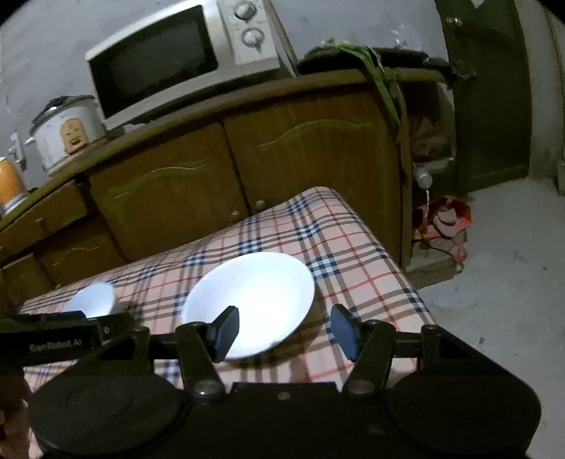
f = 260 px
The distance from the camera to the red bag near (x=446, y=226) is 795 mm.
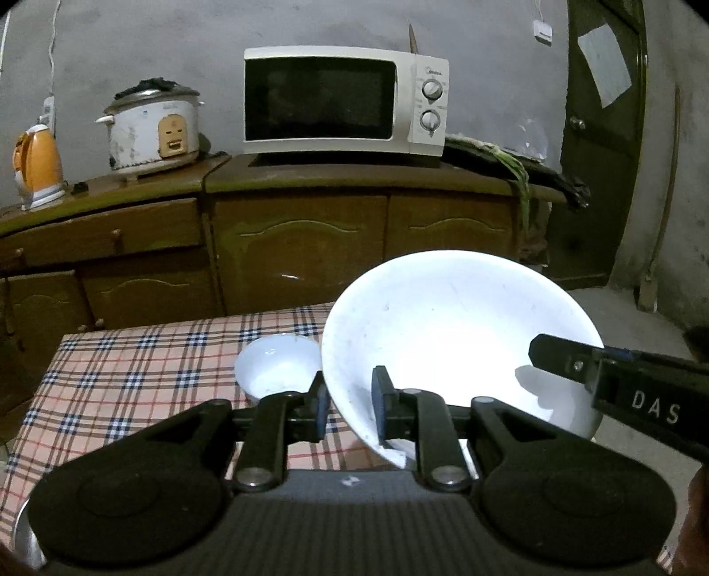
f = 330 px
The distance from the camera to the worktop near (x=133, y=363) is 467 mm.
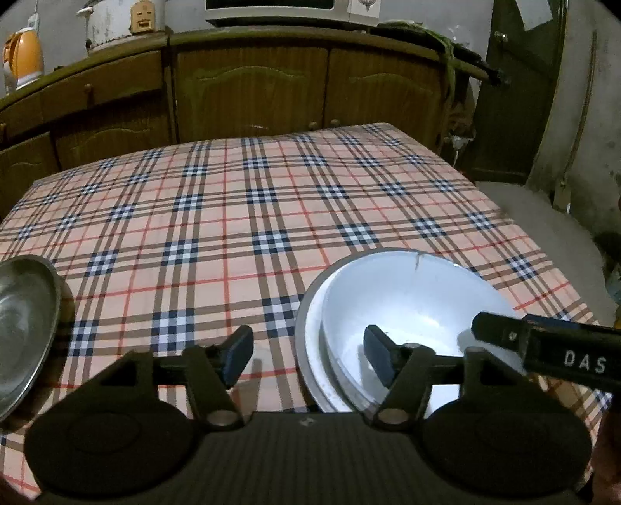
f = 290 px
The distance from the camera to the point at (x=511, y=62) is 1007 mm.
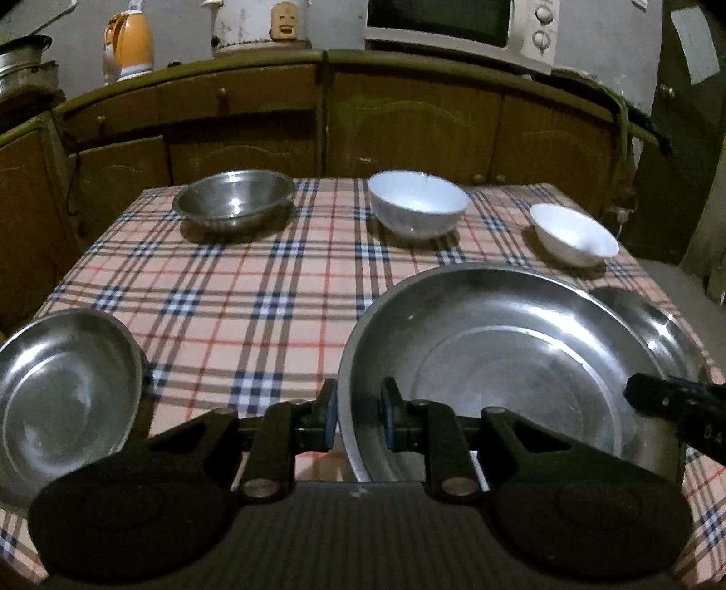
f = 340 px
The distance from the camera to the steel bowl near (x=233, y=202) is 447 mm.
